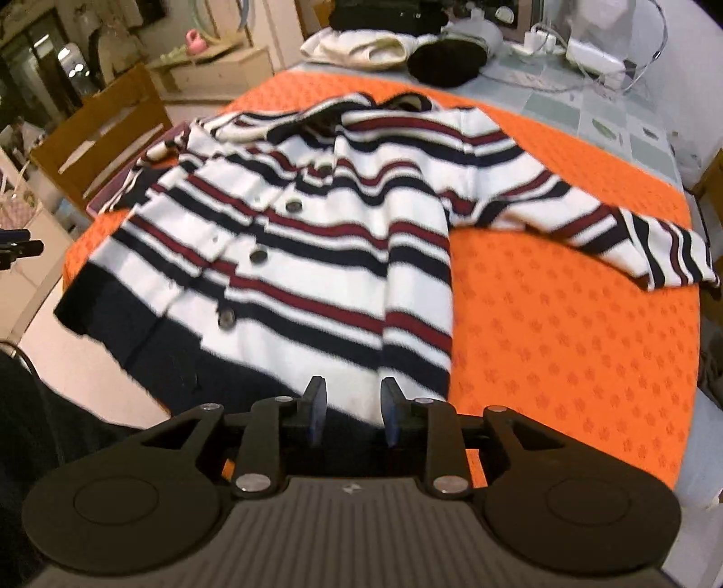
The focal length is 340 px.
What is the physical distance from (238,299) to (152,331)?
0.097m

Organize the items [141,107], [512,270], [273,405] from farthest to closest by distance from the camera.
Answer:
1. [141,107]
2. [512,270]
3. [273,405]

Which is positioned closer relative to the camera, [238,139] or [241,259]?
[241,259]

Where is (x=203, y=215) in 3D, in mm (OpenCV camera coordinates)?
(-169, -102, 344)

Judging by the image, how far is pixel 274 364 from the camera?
9.82 inches

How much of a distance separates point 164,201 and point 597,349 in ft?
1.548

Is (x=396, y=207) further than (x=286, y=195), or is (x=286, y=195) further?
(x=286, y=195)

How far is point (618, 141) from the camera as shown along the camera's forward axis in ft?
1.213

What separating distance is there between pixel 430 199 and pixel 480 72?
0.451 meters

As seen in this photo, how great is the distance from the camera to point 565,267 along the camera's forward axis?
271mm

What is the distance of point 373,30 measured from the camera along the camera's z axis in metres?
0.520

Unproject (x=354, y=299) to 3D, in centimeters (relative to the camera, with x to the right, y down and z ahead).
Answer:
(0.1, -0.5, 27.4)

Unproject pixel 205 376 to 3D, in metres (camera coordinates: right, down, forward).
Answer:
(-0.122, 0.058, 0.255)

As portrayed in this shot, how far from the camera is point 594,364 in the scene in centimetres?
22.2

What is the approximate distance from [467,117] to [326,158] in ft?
0.576

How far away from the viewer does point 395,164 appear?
0.312m

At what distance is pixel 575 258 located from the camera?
27.4cm

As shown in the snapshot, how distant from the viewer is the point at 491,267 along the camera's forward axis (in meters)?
0.280

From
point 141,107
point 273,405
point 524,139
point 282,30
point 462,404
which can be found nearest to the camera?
point 273,405

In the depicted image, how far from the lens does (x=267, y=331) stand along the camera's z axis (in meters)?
0.263

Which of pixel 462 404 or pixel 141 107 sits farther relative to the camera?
pixel 141 107

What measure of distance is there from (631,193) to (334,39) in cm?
62.6

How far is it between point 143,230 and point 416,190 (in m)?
0.309
